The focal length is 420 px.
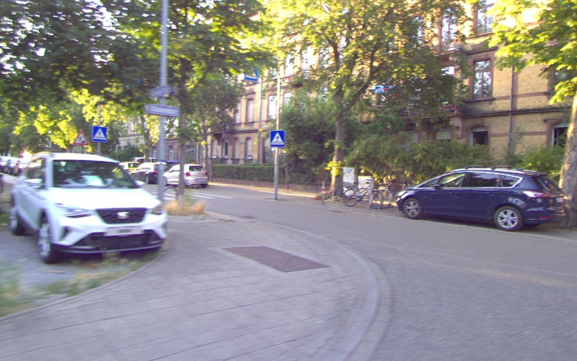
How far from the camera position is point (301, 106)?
1005 inches

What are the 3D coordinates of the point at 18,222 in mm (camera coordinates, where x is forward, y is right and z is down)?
(7657, -5161, 773)

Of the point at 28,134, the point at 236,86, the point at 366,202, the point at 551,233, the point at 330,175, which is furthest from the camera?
the point at 28,134

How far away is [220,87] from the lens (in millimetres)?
25496

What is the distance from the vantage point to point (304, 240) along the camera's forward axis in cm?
894

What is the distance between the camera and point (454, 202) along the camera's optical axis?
1330 cm

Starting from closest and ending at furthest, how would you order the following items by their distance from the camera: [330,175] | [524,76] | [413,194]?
[413,194]
[330,175]
[524,76]

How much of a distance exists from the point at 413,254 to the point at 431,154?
12.2m

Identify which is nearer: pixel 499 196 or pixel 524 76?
pixel 499 196

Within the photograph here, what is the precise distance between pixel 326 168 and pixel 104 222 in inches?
755

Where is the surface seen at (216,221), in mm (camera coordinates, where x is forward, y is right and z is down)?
(10731, -1868, 995)

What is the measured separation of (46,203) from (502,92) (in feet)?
79.9

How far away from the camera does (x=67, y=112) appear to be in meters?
43.3

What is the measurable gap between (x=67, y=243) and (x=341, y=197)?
13.3 m

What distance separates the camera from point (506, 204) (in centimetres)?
1231

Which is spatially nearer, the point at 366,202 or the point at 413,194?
the point at 413,194

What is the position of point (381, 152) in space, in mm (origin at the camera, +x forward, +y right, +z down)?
(20918, 4385, -1305)

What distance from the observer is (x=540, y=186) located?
12.0m

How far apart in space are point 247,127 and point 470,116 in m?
21.0

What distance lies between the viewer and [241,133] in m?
41.3

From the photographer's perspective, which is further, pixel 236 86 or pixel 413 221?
pixel 236 86

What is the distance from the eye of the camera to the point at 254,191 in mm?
22036

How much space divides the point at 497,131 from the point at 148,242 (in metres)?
23.0
